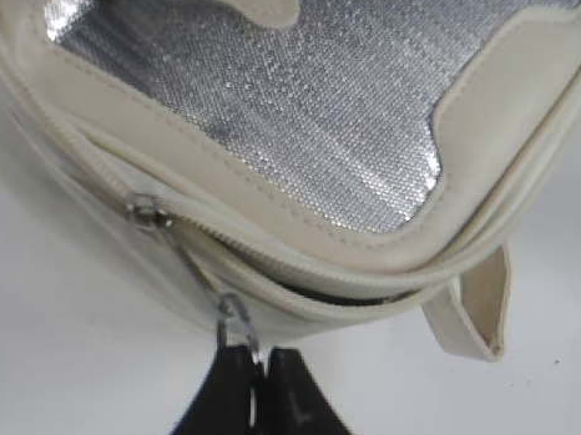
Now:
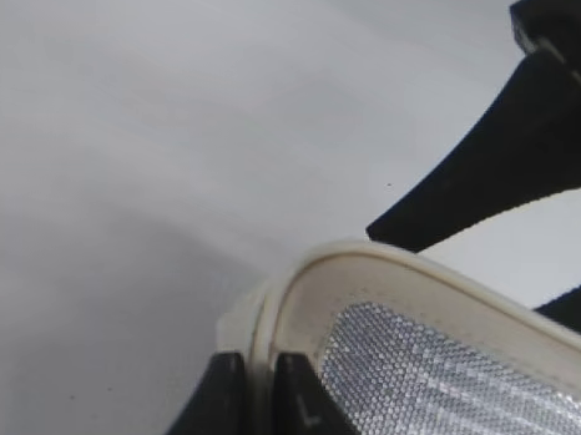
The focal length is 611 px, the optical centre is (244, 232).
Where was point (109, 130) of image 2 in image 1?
out of view
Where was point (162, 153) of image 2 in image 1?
out of view
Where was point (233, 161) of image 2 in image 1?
out of view
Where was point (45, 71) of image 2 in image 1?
out of view
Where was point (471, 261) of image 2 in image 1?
out of view
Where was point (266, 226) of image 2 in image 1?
out of view
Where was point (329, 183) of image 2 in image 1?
out of view
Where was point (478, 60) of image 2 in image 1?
out of view
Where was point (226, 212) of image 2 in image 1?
out of view
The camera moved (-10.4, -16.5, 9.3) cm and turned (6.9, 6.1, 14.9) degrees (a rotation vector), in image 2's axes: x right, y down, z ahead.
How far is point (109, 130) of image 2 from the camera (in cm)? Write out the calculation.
Match in image 1: out of view, so can't triangulate
Estimated depth ≈ 28.6 cm
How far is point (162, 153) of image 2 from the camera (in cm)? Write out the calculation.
Match in image 1: out of view, so can't triangulate
Estimated depth ≈ 28.6 cm
